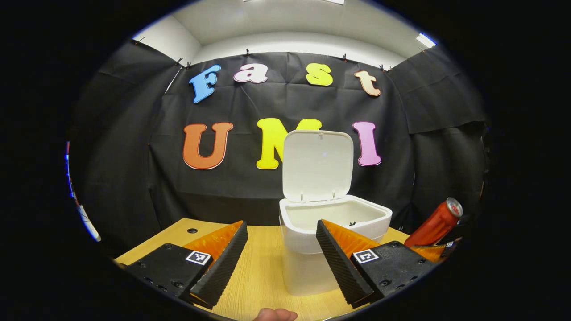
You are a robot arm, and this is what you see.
How far does the camera sit from the tabletop seen at column 261, row 267 (millimeters)? Answer in a sentence.
=> The camera is 325 mm from the tabletop seen at column 261, row 267.
How far from the camera would you say the surface at column 196, row 111 is (millimeters)? Tell me briefly.
=> Depth: 687 mm.
From the camera, how far is the surface at column 220, row 69 (millimeters)? Answer in a sentence.
=> The camera is 714 mm from the surface at column 220, row 69.
The surface at column 210, row 229 to the tabletop seen at column 261, row 267, how far (millimeters)? Tell me briefly.
=> Close to 356 mm.
So how far away from us is the surface at column 348, row 150 in this picture (millimeters)? Tell me briefly.
=> Close to 334 mm.
Given the surface at column 279, row 61 and the surface at column 365, row 247, return the one farther from the camera. Answer in a sentence.
=> I think the surface at column 279, row 61.
